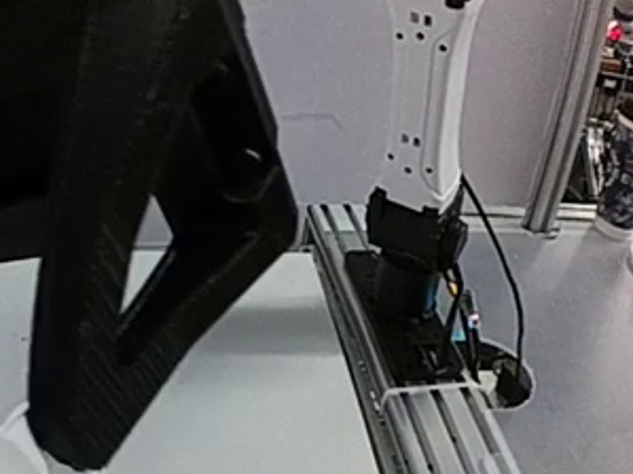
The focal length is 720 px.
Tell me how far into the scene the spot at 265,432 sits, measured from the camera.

572 mm.

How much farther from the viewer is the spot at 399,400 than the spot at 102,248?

514 mm.

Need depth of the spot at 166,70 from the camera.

108 mm.

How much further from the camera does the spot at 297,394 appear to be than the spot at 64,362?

524 mm.

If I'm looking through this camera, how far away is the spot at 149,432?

551 mm.

